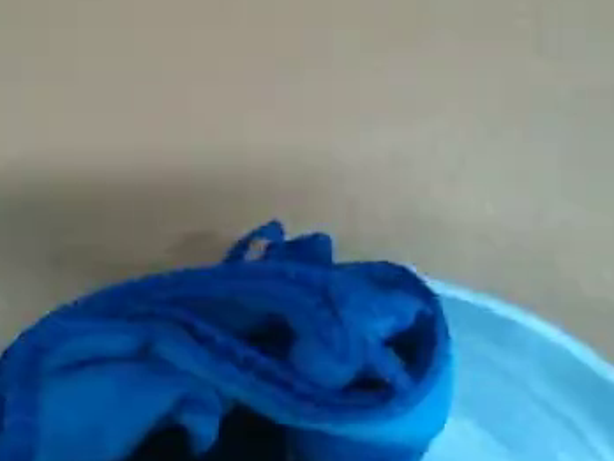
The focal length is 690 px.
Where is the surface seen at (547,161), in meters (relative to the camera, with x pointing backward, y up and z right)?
(-0.188, 0.019, 0.064)

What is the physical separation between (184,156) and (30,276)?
5.2 centimetres

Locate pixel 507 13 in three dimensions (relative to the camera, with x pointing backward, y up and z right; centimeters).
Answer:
(-18.7, 5.9, 5.4)

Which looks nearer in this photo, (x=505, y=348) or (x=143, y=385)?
(x=143, y=385)

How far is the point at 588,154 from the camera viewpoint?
18.9 centimetres

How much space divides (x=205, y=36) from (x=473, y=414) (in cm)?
12.0

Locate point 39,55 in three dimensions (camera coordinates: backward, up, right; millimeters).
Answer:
(-178, 47, -72)

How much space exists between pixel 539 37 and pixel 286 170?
0.077 metres

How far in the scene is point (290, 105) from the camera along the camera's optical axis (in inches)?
7.20

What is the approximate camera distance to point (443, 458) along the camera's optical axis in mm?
178

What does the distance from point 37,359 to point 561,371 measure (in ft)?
0.393

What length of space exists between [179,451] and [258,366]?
0.072 ft

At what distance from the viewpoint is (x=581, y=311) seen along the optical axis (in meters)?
0.189

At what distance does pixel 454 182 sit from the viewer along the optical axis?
18.6 centimetres

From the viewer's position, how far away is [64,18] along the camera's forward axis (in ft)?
0.584

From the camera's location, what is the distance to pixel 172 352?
13.3 centimetres

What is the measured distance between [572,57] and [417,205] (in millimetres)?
58

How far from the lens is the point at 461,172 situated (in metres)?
0.186

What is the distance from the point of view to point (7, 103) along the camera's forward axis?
0.581 ft

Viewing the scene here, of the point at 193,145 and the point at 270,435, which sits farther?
the point at 193,145
